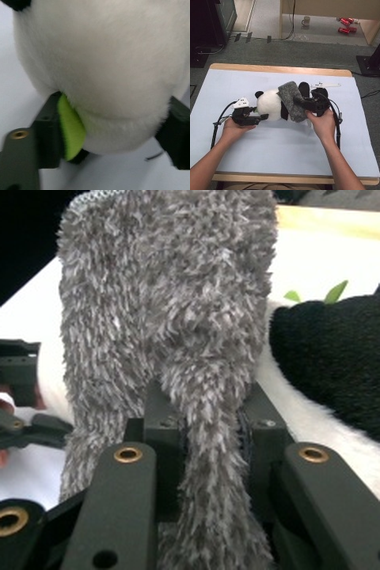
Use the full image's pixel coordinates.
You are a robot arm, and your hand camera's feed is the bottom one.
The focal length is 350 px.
- camera to the point at 94,394 longer than camera to the point at 369,220? Write 1 for yes and 0 for no.
- 0
- Report the depth value at the point at 83,454. I need it in mm. No need to be exact.
- about 107 millimetres
- Are the camera and the grey cloth @ 168,293 separated by more than 50 millimetres? Write 1 for yes and 0 for no.
- 1
- Camera distance of the point at 137,311, in mm? No need to be exact.
- about 100 millimetres
- Estimate depth: the point at 258,504. I need it in mm. No need to be exact.
- about 81 millimetres
- Judging from the image, how far is the grey cloth @ 168,293 from the point at 258,504, in mm? No need to be exact.
- about 58 millimetres
